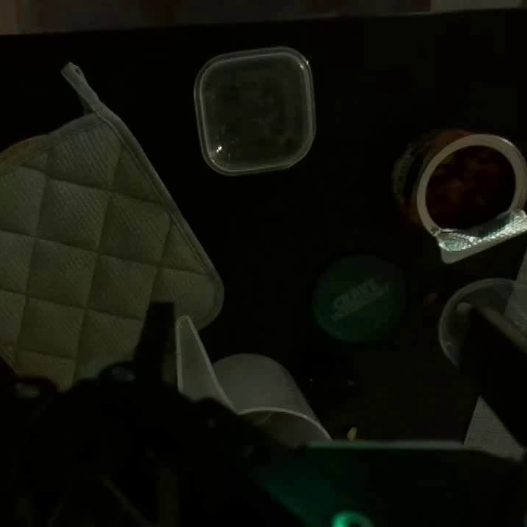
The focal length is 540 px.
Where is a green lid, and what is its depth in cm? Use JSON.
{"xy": [360, 286], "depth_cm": 49.2}
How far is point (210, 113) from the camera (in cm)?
43.0
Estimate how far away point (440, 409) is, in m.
0.54
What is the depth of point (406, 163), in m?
0.43
